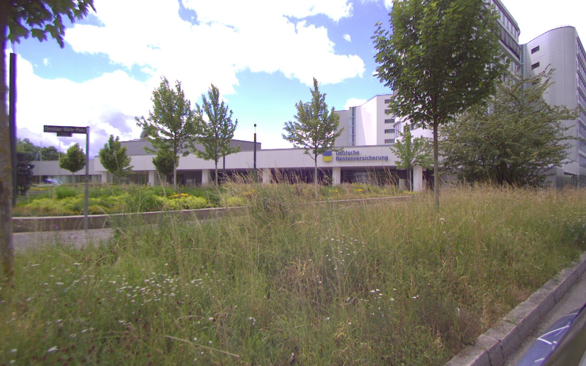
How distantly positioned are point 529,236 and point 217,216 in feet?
17.6

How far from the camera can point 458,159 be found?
617 inches

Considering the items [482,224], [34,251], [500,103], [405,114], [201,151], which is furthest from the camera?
[201,151]

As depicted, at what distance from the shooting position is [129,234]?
5.38 m

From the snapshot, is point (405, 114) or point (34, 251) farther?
point (405, 114)

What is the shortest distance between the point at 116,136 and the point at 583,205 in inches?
1410

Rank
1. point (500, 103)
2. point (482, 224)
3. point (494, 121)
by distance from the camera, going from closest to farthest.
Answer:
point (482, 224)
point (494, 121)
point (500, 103)

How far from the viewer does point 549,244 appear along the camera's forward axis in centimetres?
567

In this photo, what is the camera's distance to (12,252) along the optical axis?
21.4ft

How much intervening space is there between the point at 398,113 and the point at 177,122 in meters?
11.6

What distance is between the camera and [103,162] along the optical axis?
31355 millimetres

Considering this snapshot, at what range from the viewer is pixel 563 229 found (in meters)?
6.35

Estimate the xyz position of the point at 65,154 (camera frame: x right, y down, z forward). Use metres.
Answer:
(-24.63, -2.93, 34.29)

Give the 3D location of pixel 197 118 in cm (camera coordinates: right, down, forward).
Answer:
(-535, -348, 1775)

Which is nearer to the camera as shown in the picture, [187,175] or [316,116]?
[316,116]

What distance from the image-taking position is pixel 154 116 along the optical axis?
16.3 m

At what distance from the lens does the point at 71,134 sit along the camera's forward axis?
931 cm

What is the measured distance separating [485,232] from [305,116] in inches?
559

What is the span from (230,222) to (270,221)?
0.73 metres

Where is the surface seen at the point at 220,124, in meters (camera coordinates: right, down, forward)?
(-4.54, -3.53, 19.86)

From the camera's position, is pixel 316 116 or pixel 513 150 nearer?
pixel 513 150

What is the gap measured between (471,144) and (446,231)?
12.7 meters

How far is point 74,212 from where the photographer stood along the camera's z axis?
32.3ft
